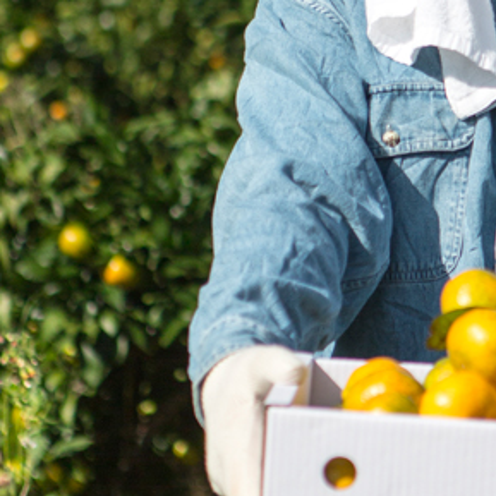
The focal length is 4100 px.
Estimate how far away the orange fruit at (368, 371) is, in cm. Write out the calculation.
Opposite edges: (342, 393), (404, 368)
True size ≈ 5.9 cm
Size in the image = √((404 - 342)² + (393 - 368)²) = 67 px
Distance from the camera = focal length × true size / size in the image = 4100 × 5.9 / 67 = 361.0 cm
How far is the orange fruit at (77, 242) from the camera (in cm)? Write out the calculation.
Opposite edges: (75, 221), (75, 258)
True size ≈ 4.7 cm
Size in the image = 258 - 221 = 37 px
Distance from the camera = focal length × true size / size in the image = 4100 × 4.7 / 37 = 520.8 cm
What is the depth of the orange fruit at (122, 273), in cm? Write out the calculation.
Opposite edges: (102, 272), (138, 272)
True size ≈ 4.6 cm
Size in the image = 138 - 102 = 36 px
Distance from the camera = focal length × true size / size in the image = 4100 × 4.6 / 36 = 523.9 cm
